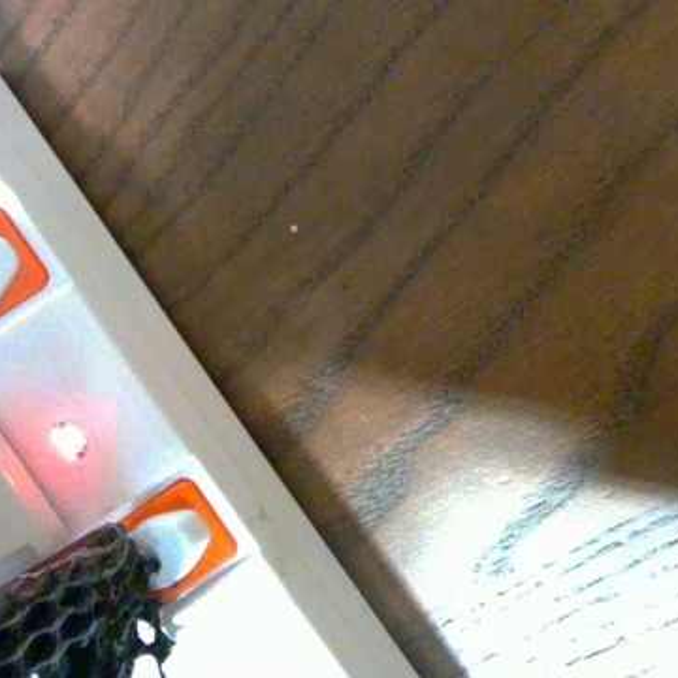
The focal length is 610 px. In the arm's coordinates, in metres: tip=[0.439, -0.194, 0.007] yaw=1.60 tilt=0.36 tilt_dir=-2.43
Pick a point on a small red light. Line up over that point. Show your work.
Small red light: pixel (64, 439)
Where the gripper would land: (432, 515)
Gap right in the picture ≈ -0.056 m
Gap up in the picture ≈ 0.018 m
Picture right, in the arm's axes = (cos(yaw), sin(yaw)) = (cos(1.60), sin(1.60)) = (-0.029, 1.000)
Picture up, in the arm's axes = (-sin(yaw), cos(yaw)) = (-1.000, -0.029)
Move = gap right × picture right + gap up × picture up = -0.056 × (-0.029, 1.000) + 0.018 × (-1.000, -0.029) = (-0.016, -0.057) m
New position = tip + move = (0.439, -0.194) + (-0.016, -0.057) = (0.423, -0.251) m
Length of the move = √((-0.016)² + (-0.057)²) = 0.059 m
Already lined up (within 0.02 m)? 0.059 ≥ 0.02, so no
